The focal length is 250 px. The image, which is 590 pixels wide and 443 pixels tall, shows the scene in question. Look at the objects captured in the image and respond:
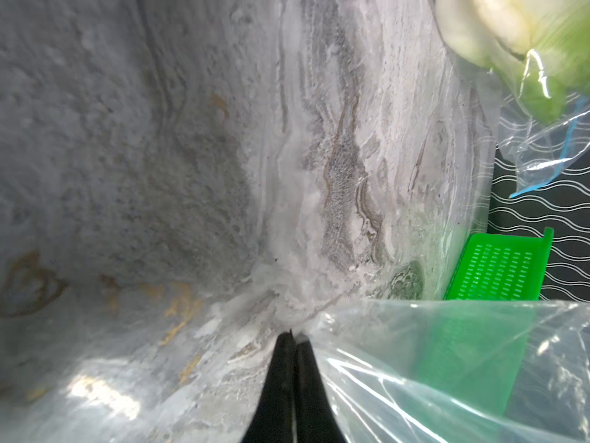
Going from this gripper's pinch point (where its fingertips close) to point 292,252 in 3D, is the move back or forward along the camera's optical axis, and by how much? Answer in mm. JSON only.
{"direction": "forward", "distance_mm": 38}

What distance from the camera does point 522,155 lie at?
238mm

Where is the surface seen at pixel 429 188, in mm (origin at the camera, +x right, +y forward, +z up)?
(138, 253, 32)

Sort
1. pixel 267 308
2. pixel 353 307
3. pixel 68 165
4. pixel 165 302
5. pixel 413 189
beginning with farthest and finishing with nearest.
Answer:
pixel 413 189
pixel 353 307
pixel 267 308
pixel 165 302
pixel 68 165

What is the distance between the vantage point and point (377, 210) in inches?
7.45

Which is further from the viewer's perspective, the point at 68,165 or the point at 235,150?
the point at 235,150

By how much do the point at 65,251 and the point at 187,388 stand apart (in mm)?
74

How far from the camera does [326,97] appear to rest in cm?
12.6

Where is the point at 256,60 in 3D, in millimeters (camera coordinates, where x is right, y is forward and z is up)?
(-15, 96, 60)

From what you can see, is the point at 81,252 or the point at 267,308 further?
the point at 267,308

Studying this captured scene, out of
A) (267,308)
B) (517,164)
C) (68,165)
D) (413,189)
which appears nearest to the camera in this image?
(68,165)

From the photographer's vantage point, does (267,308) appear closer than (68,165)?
No

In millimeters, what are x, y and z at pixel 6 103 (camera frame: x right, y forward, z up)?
(-69, 58, 26)

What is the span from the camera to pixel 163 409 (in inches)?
4.14

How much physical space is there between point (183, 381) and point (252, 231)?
66mm

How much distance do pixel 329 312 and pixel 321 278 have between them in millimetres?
32

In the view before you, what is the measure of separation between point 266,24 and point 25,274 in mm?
109

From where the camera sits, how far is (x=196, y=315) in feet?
0.34

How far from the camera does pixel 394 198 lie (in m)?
0.20

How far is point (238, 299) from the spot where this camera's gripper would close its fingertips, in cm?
3.6

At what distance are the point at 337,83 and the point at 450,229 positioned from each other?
0.989 ft

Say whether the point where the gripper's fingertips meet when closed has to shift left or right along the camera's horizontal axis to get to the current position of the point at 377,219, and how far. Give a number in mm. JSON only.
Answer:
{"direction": "right", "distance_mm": 64}

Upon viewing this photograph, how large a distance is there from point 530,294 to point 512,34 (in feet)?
1.09

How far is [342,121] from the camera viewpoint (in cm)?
13.8

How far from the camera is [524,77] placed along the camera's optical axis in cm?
17.8

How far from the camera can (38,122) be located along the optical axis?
6.2 centimetres

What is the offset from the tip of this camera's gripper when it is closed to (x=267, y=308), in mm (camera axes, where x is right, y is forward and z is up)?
(-15, 35, 4)
